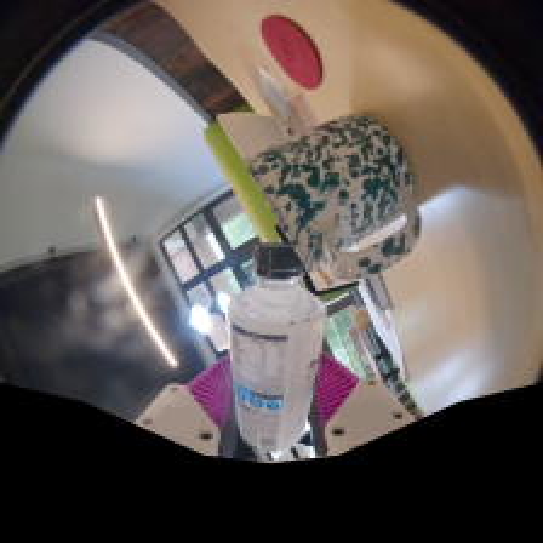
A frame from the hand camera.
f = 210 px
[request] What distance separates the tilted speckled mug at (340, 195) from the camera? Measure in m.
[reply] 0.10m
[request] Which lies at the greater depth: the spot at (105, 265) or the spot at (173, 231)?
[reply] the spot at (173, 231)
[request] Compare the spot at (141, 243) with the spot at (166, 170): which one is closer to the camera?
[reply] the spot at (166, 170)
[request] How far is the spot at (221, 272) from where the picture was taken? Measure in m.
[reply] 3.40m
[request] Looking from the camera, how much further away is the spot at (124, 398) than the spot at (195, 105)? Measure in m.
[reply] 0.81m
